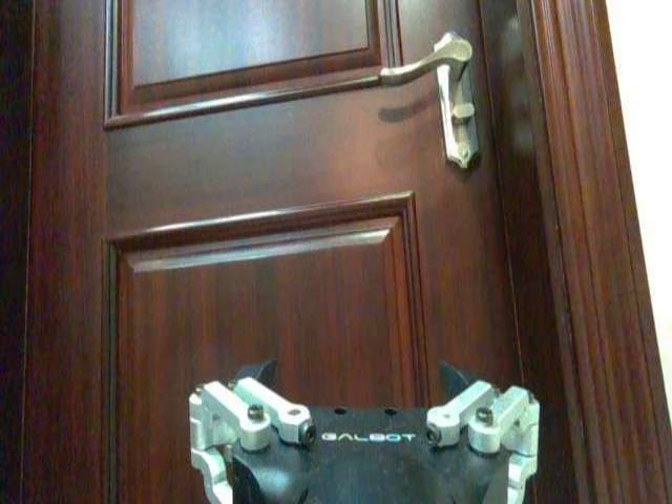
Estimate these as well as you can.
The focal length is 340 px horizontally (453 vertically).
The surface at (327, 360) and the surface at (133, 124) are 388 mm apart.
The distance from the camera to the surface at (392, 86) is 477 mm.
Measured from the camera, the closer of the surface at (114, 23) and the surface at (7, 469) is the surface at (7, 469).
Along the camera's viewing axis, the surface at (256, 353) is 461 mm out.
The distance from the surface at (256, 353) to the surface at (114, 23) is 445 mm.
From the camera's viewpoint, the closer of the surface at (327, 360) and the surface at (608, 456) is the surface at (608, 456).
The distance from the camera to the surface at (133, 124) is 506 mm.
